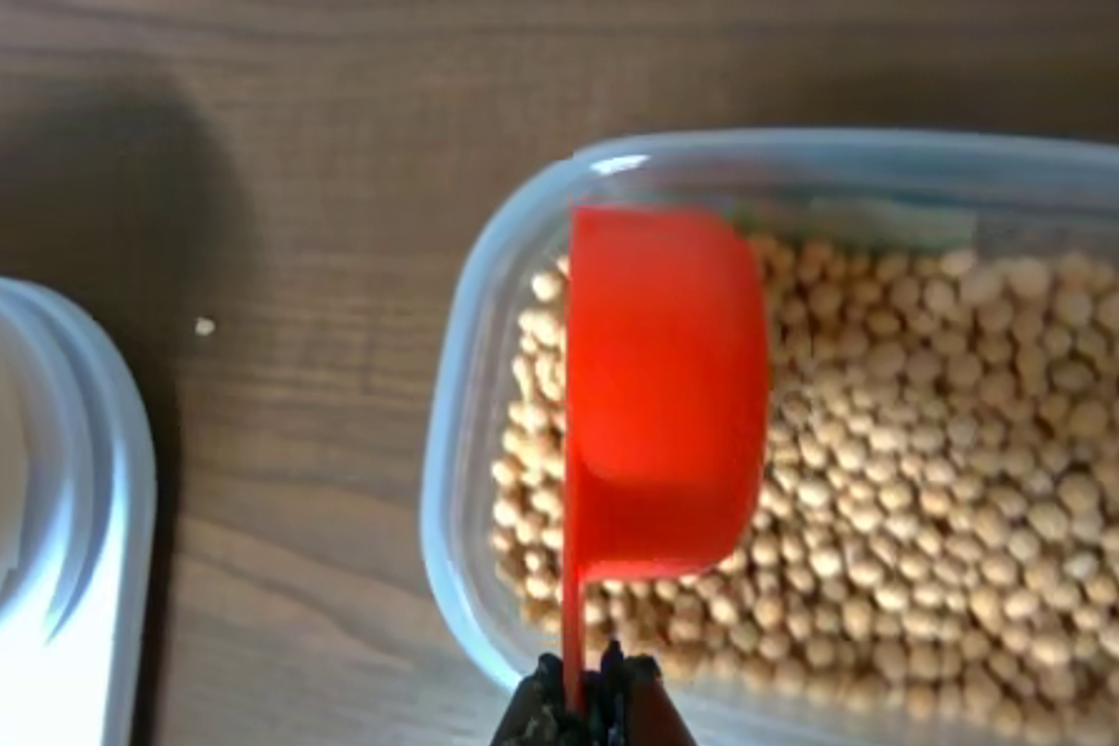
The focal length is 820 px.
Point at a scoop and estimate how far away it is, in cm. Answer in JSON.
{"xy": [664, 291], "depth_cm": 10.6}
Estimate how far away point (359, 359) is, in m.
0.260
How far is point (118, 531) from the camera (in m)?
0.262
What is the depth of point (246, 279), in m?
0.276
